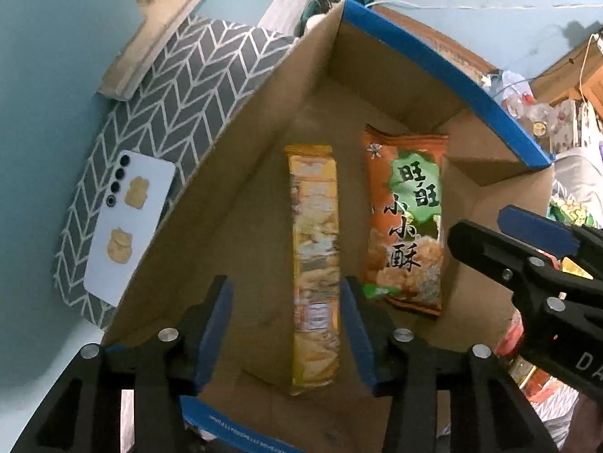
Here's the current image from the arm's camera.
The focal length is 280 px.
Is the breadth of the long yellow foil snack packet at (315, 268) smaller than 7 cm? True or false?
True

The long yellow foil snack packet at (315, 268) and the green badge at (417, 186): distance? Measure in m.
I get 0.106 m.

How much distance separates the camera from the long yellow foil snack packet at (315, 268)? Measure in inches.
Looks like 8.4 in.

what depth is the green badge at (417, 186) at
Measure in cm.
Looks like 20.5 cm.

